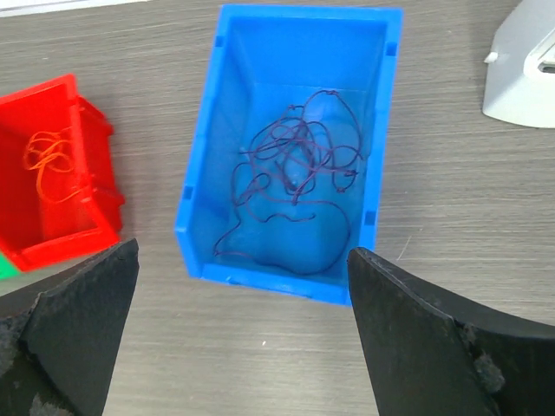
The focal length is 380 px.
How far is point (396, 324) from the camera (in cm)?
10.1
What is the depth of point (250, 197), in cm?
39.8
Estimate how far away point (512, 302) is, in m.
0.339
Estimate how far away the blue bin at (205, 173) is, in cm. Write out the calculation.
Physical size ≈ 14.8 cm
Opposite edges: (196, 128), (383, 159)
Apparent size = √((383 - 196)² + (159 - 128)²) = 190 px
Depth = focal length × physical size / apparent size = 380 × 14.8 / 190 = 29.6 cm
